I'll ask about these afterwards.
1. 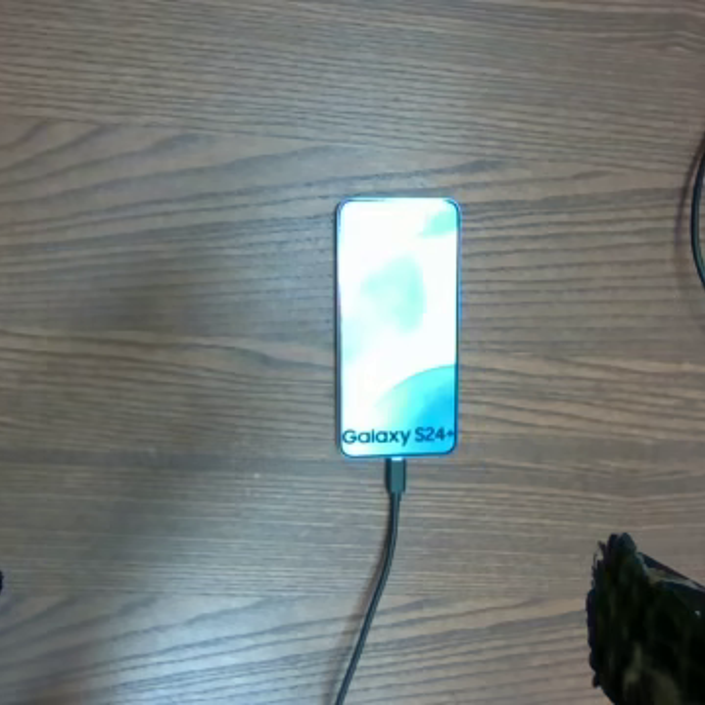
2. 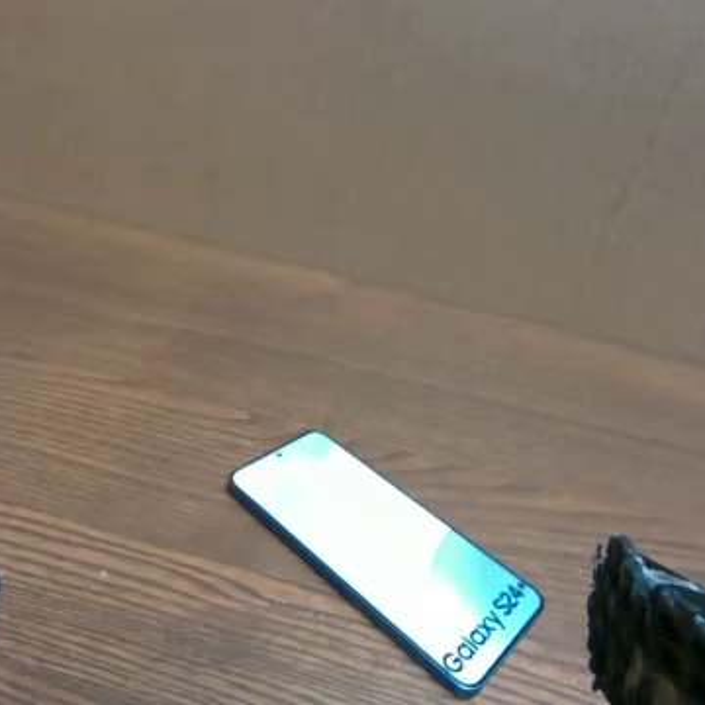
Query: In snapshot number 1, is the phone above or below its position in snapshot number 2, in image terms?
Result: above
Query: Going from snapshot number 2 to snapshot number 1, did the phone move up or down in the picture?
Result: up
